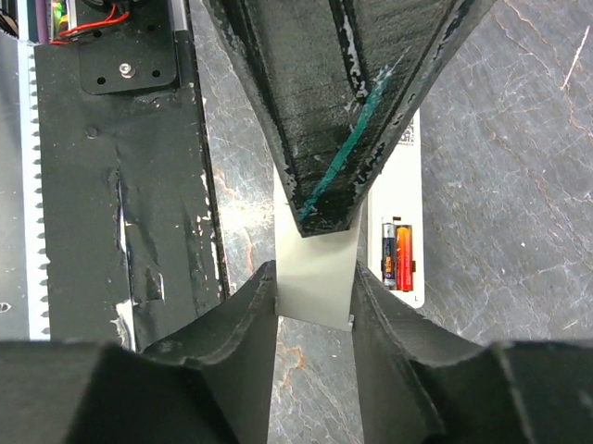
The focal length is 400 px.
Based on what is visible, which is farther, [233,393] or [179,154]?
[179,154]

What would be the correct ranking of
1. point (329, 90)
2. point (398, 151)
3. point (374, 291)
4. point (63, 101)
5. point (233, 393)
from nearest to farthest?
point (233, 393)
point (329, 90)
point (374, 291)
point (398, 151)
point (63, 101)

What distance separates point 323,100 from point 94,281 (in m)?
0.25

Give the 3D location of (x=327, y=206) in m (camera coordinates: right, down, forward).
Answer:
(0.008, -0.004, 0.099)

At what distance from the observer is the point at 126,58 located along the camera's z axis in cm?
30.9

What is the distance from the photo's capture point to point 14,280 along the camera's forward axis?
278 mm

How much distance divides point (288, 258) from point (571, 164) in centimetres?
28.9

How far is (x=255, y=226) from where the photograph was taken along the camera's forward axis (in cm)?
29.1

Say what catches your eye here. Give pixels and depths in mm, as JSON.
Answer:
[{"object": "small flat white plastic strip", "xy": [319, 282], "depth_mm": 125}, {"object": "white remote control", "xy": [396, 186], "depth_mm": 276}, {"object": "batteries", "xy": [397, 255], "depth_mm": 269}]

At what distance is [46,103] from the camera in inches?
11.99

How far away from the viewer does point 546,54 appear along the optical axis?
0.32 m

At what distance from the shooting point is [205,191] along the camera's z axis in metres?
0.30

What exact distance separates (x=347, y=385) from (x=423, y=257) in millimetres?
104

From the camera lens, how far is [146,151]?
0.30 metres

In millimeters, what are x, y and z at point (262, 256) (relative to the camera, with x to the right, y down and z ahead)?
(-24, 25, 287)

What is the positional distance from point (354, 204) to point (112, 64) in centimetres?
28.3

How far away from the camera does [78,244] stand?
283mm
